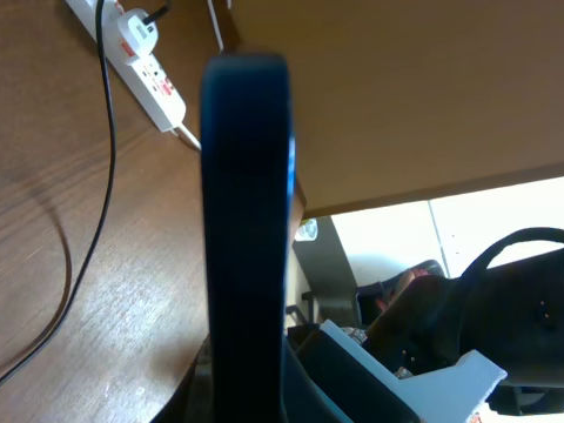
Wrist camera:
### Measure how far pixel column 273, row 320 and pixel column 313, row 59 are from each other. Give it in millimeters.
That's roughly 855 mm.

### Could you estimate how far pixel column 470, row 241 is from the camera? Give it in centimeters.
Somewhere near 271.1 cm.

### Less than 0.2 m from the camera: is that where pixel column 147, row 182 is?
No.

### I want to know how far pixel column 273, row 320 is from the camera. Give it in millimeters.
61 mm from the camera.

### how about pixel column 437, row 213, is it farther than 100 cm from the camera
Yes.

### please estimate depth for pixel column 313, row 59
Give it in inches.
That's 33.0 in.

